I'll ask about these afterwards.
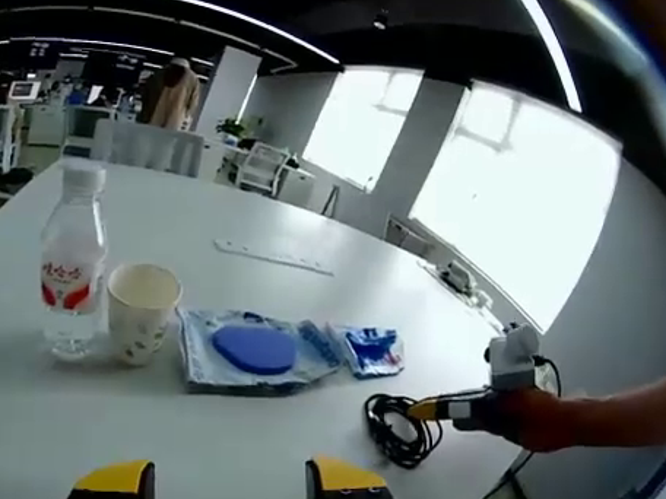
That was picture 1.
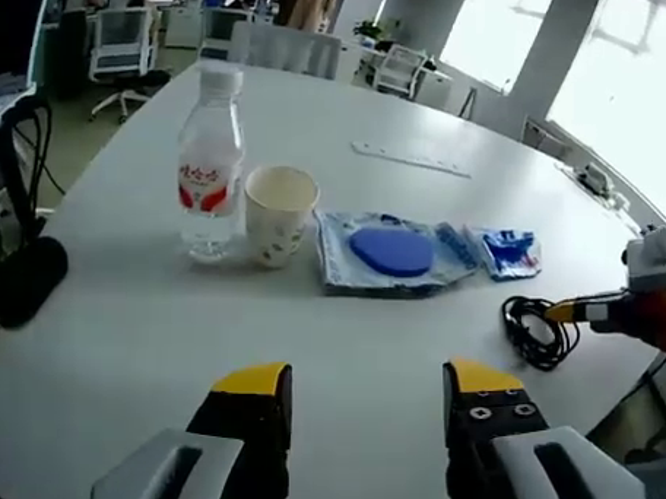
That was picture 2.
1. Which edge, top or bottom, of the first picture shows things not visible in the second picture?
top
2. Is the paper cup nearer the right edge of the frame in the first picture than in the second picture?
no
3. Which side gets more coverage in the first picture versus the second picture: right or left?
right
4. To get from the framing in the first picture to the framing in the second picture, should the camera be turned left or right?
left
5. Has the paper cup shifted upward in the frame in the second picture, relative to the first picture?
yes
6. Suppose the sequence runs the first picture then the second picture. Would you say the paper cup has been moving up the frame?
yes
